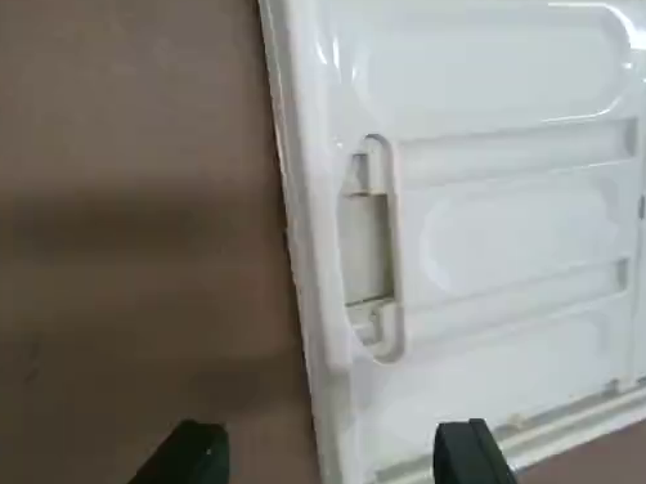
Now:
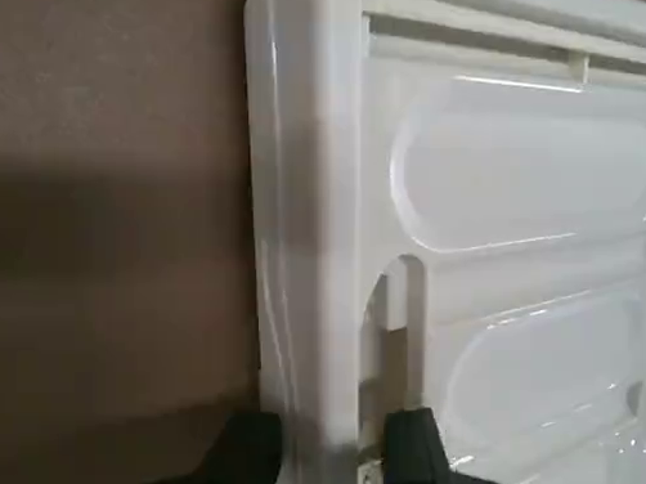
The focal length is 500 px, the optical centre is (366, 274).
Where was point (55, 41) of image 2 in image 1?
[144, 12]
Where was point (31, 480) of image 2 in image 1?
[149, 290]
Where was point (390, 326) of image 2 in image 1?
[372, 192]
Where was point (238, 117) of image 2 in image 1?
[259, 51]
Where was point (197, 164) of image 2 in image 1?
[234, 84]
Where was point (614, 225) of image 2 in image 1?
[573, 115]
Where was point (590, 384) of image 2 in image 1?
[566, 253]
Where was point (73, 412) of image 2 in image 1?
[170, 248]
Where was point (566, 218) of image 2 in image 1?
[521, 108]
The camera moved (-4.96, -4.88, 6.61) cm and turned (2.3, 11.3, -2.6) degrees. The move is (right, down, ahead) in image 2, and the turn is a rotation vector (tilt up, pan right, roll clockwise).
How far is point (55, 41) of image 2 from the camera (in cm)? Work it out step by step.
Same point in image 1: (144, 12)
Lens distortion: small
Corrected for the turn = (144, 12) rotated by (-2.3, -11.3, 2.6) degrees = (33, -4)
Disparity in y = -4 - 41 = -45 px
Pixels from centre = -4 - 274 = -278 px
Depth = (focal length * move down - pixels from centre * move ahead) / disparity = (500 * (-4.88) - (-278) * 6.61) / (-45) = (-2440 - (-1837.58)) / (-45) = -602.42 / (-45) = 13.4 cm
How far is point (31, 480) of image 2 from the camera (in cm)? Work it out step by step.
Same point in image 1: (149, 290)
Lens distortion: small
Corrected for the turn = (149, 290) rotated by (-2.3, -11.3, 2.6) degrees = (17, 300)
Disparity in y = 300 - 480 = -180 px
Pixels from centre = 300 - 274 = 26 px
Depth = (focal length * move down - pixels from centre * move ahead) / disparity = (500 * (-4.88) - 26 * 6.61) / (-180) = (-2440 - 171.86) / (-180) = -2611.86 / (-180) = 14.5 cm
